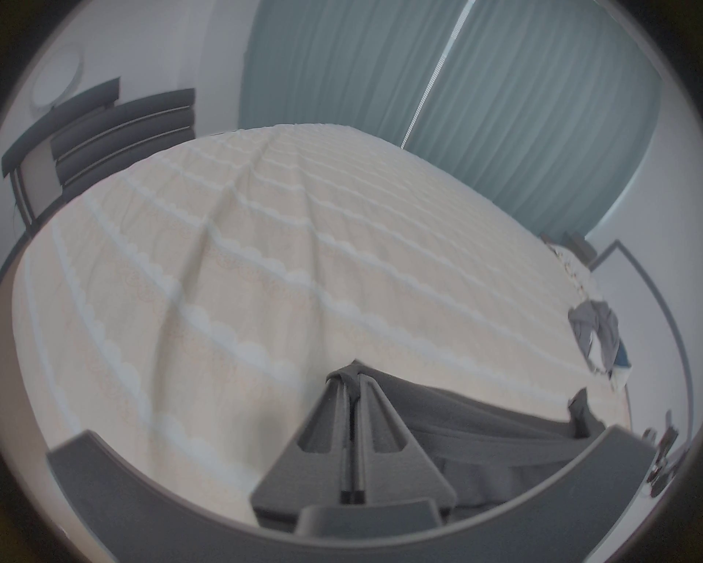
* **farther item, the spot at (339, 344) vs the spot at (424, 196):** The spot at (424, 196)
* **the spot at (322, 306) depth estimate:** 0.16 m
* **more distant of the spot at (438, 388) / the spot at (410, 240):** The spot at (410, 240)
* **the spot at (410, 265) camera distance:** 0.24 m
